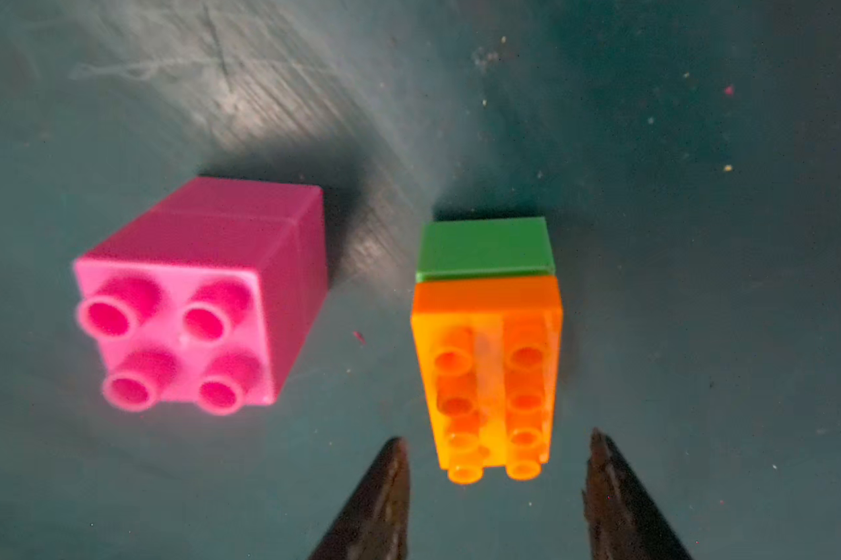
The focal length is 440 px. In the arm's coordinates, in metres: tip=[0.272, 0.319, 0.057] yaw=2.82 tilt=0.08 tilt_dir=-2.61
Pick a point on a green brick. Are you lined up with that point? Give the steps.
Green brick: pixel (485, 249)
Where the gripper would land: (480, 415)
Gap right in the picture ~ 0.002 m
Gap up in the picture ~ 0.033 m
Picture right, in the arm's axes = (cos(yaw), sin(yaw)) = (cos(2.82), sin(2.82)) = (-0.949, 0.316)
Picture up, in the arm's axes = (-sin(yaw), cos(yaw)) = (-0.316, -0.949)
Move = gap right * picture right + gap up * picture up = 0.002 * (-0.949, 0.316) + 0.033 * (-0.316, -0.949) = (-0.012, -0.031) m
Goal = tip + move = (0.272, 0.319) + (-0.012, -0.031) = (0.260, 0.288) m
Distance to move = sqrt((-0.012)**2 + (-0.031)**2) = 0.033 m
Lined up (within 0.02 m)? 0.033 >= 0.02, so no
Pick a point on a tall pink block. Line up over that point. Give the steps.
Tall pink block: pixel (200, 292)
Where the gripper would land: (480, 415)
Gap right in the picture ~ -0.053 m
Gap up in the picture ~ 0.039 m
Picture right, in the arm's axes = (cos(yaw), sin(yaw)) = (cos(2.82), sin(2.82)) = (-0.949, 0.316)
Picture up, in the arm's axes = (-sin(yaw), cos(yaw)) = (-0.316, -0.949)
Move = gap right * picture right + gap up * picture up = -0.053 * (-0.949, 0.316) + 0.039 * (-0.316, -0.949) = (0.038, -0.054) m
Goal = tip + move = (0.272, 0.319) + (0.038, -0.054) = (0.310, 0.265) m
Distance to move = sqrt(0.038**2 + (-0.054)**2) = 0.066 m
Lined up to begin with (within 0.02 m)? 0.066 >= 0.02, so no
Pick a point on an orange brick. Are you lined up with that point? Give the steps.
Orange brick: pixel (488, 373)
Where the gripper would land: (480, 415)
Gap right in the picture ~ 0.001 m
Gap up in the picture ~ 0.012 m
Picture right, in the arm's axes = (cos(yaw), sin(yaw)) = (cos(2.82), sin(2.82)) = (-0.949, 0.316)
Picture up, in the arm's axes = (-sin(yaw), cos(yaw)) = (-0.316, -0.949)
Move = gap right * picture right + gap up * picture up = 0.001 * (-0.949, 0.316) + 0.012 * (-0.316, -0.949) = (-0.005, -0.011) m
Goal = tip + move = (0.272, 0.319) + (-0.005, -0.011) = (0.267, 0.308) m
Distance to move = sqrt((-0.005)**2 + (-0.011)**2) = 0.012 m
Lined up (within 0.02 m)? 0.012 < 0.02, so yes
